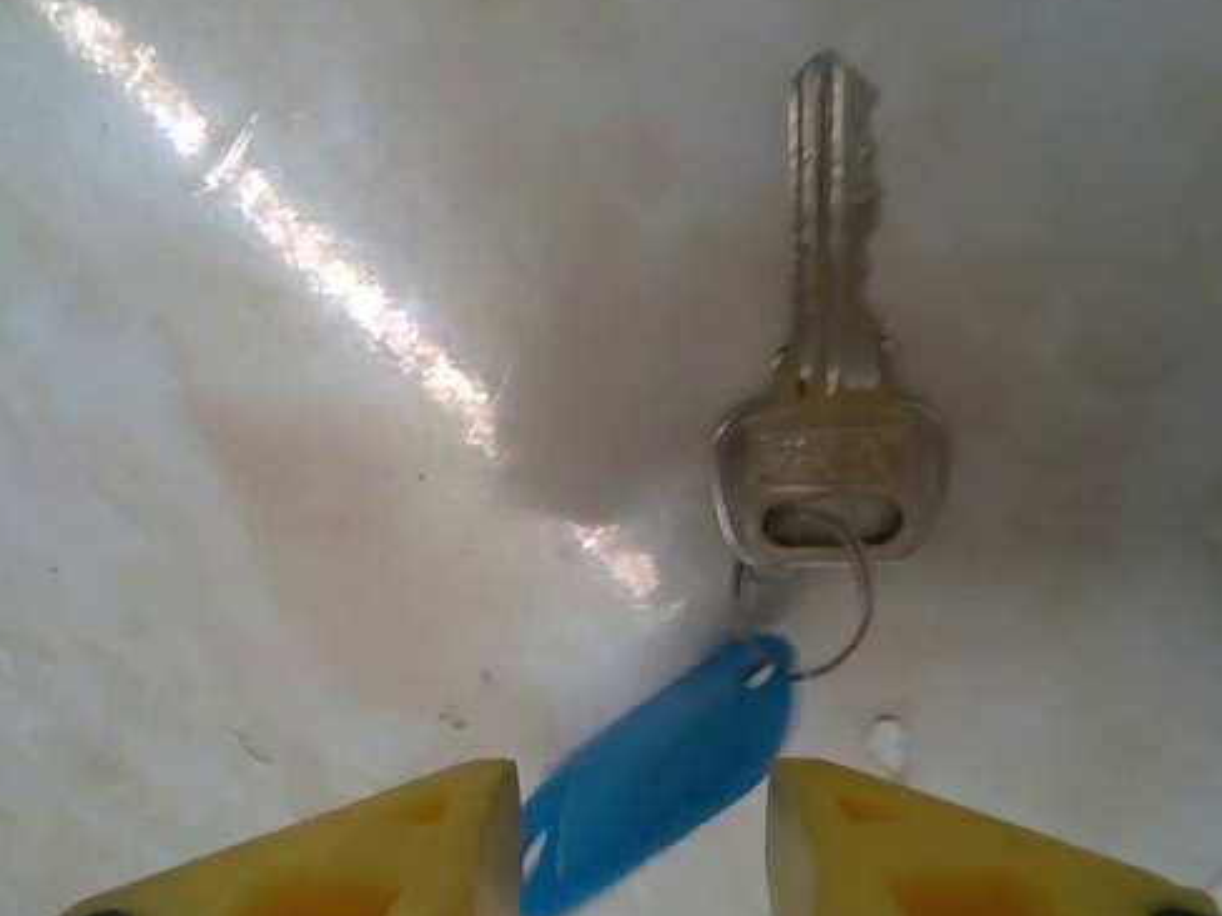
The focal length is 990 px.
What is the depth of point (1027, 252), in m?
0.10
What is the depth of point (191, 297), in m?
0.11
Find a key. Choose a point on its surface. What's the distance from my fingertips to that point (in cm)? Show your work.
Where the fingertips would meet: at (647, 807), depth ~ 9.3 cm
Key: at (836, 437), depth ~ 10.4 cm
Forward = object depth - fingertip depth = 10.4 - 9.3 = 1.1 cm
Right of the fingertips ~ 2.0 cm
Down from the fingertips ~ -3.5 cm
Straight-line distance = sqrt(forward**2 + right**2 + down**2) = sqrt(1.1**2 + 2.0**2 + (-3.5)**2) = 4.2 cm
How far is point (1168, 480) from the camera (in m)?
0.10
